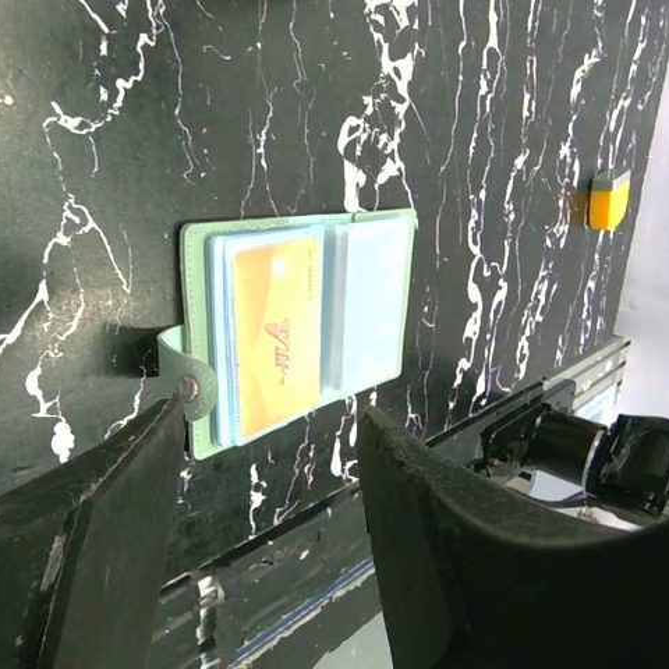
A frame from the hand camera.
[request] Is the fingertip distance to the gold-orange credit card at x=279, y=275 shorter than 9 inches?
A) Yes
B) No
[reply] A
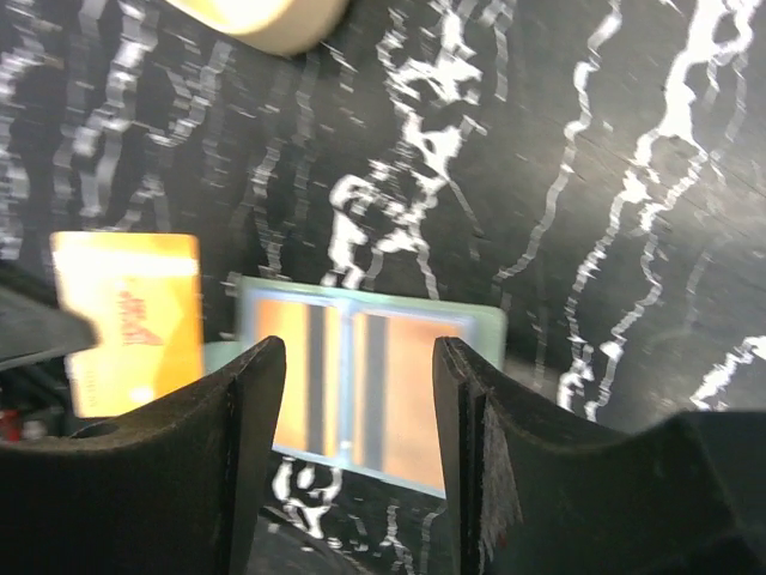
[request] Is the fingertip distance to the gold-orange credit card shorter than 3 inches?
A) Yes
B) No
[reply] B
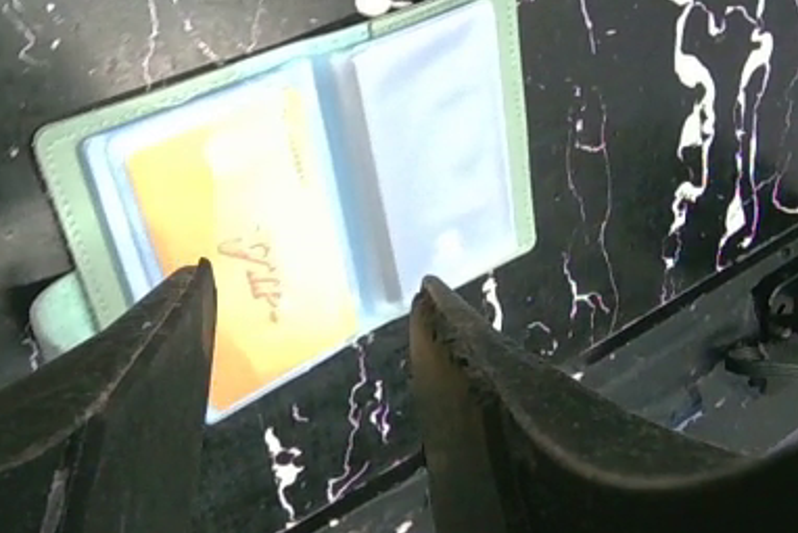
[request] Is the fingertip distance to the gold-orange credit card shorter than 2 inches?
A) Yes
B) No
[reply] B
